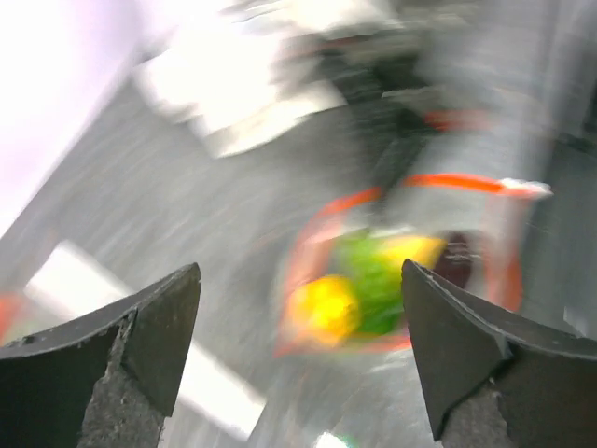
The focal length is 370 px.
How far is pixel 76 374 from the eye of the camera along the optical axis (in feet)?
0.225

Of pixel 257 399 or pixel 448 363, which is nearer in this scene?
pixel 448 363

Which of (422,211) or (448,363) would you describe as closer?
(448,363)

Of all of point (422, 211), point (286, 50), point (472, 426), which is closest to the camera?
point (472, 426)

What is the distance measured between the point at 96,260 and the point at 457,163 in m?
0.531

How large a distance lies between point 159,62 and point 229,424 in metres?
0.611

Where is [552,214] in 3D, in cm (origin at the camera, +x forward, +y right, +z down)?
(46.7, 32.1, -1.5)

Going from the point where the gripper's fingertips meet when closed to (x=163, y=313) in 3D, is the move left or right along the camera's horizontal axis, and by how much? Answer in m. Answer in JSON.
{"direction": "left", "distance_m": 0.041}

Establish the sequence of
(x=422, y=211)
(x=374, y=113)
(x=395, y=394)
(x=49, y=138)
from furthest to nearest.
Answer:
(x=49, y=138) > (x=422, y=211) > (x=395, y=394) > (x=374, y=113)

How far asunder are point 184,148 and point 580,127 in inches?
23.15

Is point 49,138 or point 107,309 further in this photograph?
point 49,138

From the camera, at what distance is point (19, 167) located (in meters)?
0.571

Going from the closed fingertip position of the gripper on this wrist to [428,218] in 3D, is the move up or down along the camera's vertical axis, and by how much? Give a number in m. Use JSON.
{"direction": "up", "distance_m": 0.027}

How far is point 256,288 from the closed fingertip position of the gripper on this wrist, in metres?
0.338

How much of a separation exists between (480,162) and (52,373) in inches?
21.47

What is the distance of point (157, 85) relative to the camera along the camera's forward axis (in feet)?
2.110

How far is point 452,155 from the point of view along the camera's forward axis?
520mm

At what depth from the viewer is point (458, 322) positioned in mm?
94

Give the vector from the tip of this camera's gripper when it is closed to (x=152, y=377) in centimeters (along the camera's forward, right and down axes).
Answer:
(-4.7, -4.1, 2.4)

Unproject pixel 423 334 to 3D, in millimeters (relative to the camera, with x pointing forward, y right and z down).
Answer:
(121, 40, 36)

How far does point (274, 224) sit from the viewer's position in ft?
1.671

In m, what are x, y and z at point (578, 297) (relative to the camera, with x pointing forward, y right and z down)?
(0.422, 0.321, 0.084)

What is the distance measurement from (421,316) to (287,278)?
359 mm

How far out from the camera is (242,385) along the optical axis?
16.87 inches

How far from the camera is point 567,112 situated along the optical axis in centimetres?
52.5

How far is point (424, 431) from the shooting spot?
390 millimetres

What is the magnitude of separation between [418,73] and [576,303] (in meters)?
0.373
